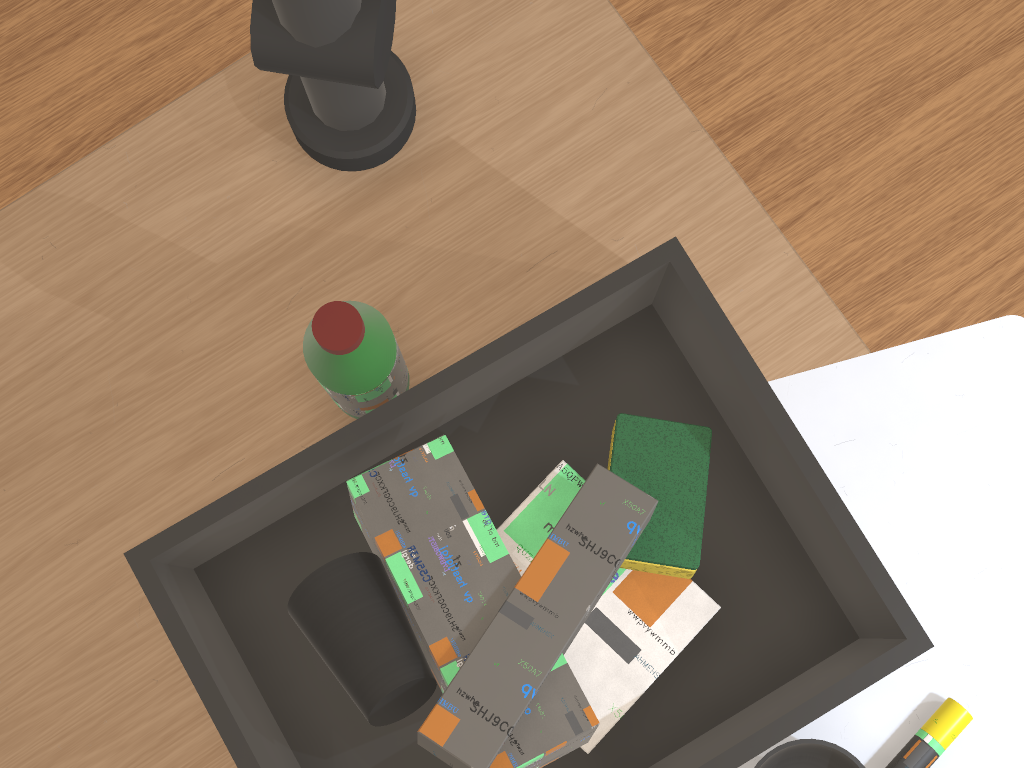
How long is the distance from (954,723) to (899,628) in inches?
5.13

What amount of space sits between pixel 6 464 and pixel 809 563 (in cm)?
57.2

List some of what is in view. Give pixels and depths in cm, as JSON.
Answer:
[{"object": "cup", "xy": [364, 636], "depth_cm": 81.2}, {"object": "box", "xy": [459, 586], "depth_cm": 82.9}]

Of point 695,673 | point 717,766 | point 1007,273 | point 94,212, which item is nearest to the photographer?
point 717,766

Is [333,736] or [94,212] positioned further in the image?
[94,212]

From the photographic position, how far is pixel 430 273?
3.288 feet

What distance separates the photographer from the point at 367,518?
84.4 cm

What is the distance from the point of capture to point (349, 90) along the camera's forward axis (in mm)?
916

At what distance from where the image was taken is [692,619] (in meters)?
0.898

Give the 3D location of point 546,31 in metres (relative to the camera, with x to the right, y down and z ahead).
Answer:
(0.026, -0.266, 1.035)

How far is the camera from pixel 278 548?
96.4cm

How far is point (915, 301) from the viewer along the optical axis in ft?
5.743

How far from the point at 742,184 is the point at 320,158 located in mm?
310

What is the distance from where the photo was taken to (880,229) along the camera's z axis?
1767 mm

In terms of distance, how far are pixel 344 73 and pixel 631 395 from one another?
0.304 metres

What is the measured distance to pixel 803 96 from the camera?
5.905ft

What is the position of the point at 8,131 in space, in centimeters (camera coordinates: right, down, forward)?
(-65.8, -33.0, 179.4)

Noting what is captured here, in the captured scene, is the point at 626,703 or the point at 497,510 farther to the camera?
the point at 497,510
